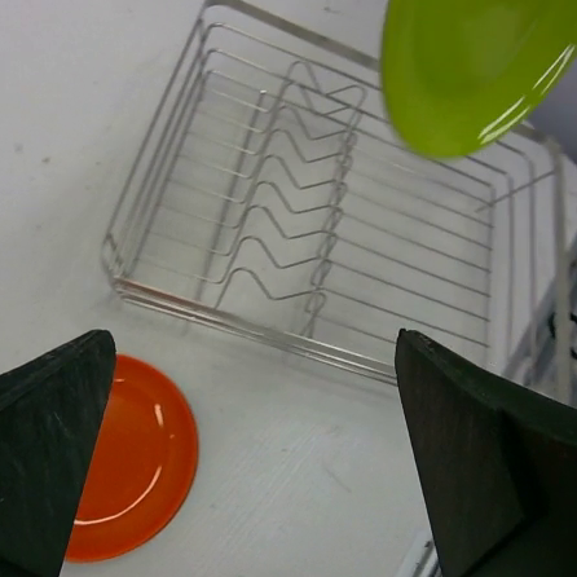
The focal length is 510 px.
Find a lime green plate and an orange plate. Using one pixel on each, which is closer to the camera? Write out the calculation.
Lime green plate: pixel (478, 43), depth ≈ 24.0 cm
Orange plate: pixel (144, 463), depth ≈ 39.9 cm
Comparison: 24.0 < 39.9
Closer: lime green plate
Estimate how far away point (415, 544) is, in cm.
45.0
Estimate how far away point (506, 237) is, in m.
0.614
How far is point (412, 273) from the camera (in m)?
0.551
